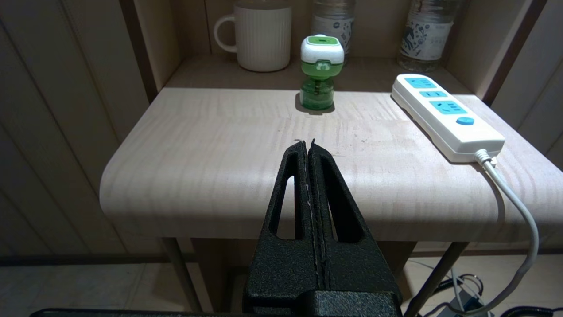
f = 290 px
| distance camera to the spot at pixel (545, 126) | 802 mm |
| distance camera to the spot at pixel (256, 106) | 399 mm |
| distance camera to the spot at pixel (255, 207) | 286 mm |
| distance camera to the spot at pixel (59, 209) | 781 mm |
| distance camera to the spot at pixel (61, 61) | 491 mm |
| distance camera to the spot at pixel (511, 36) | 355 mm |
